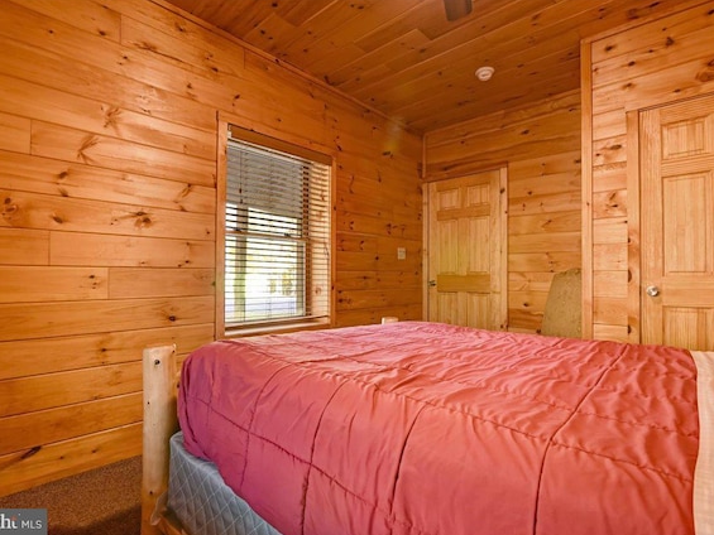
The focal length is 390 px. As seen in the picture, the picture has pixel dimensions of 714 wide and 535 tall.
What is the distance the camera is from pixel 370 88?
3.40m

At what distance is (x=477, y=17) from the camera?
246 centimetres

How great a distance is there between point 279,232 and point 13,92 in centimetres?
165

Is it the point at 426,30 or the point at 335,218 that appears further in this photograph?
the point at 335,218

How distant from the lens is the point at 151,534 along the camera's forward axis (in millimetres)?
1453

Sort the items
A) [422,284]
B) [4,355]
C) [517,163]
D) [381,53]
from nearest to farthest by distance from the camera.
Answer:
[4,355], [381,53], [517,163], [422,284]

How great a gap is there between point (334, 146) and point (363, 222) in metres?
0.73

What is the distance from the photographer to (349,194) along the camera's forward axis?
351 cm

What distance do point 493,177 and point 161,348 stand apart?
336cm

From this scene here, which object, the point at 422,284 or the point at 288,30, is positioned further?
the point at 422,284

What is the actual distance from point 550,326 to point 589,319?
25.4 inches

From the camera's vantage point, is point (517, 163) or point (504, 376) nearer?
point (504, 376)

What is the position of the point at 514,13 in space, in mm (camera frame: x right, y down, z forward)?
(997, -1606, 2418)

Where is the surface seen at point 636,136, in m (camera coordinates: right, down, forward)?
(1.75, -0.82, 2.38)

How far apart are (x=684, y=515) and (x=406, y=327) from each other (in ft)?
5.26

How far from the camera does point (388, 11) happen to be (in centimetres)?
243

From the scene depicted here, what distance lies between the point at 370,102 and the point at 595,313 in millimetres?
2620

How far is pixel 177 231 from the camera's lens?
2432 millimetres

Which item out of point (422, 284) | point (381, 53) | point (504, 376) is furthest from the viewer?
point (422, 284)

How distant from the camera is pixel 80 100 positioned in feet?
6.78

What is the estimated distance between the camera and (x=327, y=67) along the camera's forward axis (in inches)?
121

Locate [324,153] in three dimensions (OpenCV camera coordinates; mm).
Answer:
(-279, -977, 3302)

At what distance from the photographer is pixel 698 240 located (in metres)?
2.18
